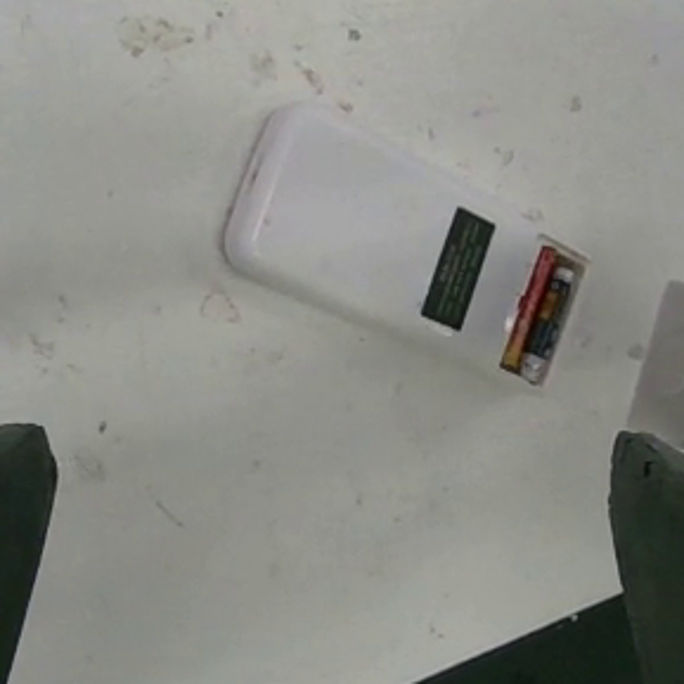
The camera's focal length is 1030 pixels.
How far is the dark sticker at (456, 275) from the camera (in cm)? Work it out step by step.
True span ≈ 3.6 cm
Opposite edges: (441, 322), (476, 217)
Span in pixels = √((476 - 441)² + (322 - 217)²) = 111 px
Distance from the camera = focal length · true span / span in pixels = 1030 · 3.6 / 111 = 33.4 cm
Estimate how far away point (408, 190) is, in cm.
31.8
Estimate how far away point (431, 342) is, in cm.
33.1
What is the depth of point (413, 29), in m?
0.333
